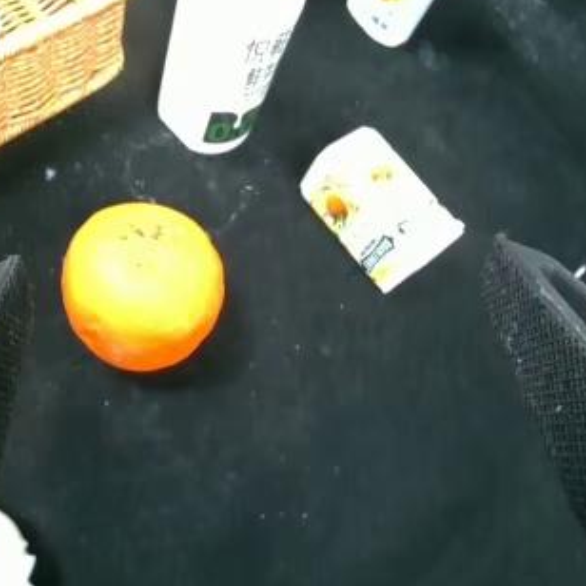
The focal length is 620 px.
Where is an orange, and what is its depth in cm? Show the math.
Position in the image: (139, 265)
Edges: (142, 204), (142, 370)
Span in pixels = 370 - 204 = 166 px
True span: about 7.1 cm
Depth = focal length * true span / span in pixels = 620 * 7.1 / 166 = 26.5 cm
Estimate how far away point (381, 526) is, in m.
0.293
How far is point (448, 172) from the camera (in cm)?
39.1
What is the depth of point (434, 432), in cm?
31.8
